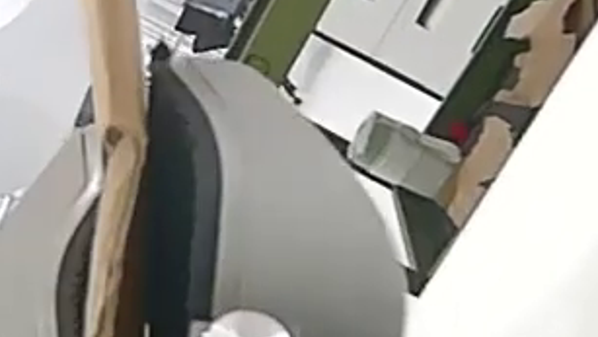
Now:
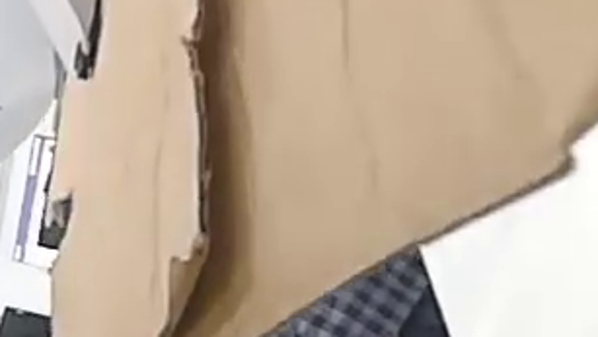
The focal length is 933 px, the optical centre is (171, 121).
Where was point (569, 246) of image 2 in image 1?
out of view
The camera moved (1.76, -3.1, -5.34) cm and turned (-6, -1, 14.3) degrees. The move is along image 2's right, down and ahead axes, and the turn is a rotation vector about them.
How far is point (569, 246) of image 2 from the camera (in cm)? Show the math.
Same point in image 1: out of view, so can't triangulate
Estimated depth ≈ 47.7 cm
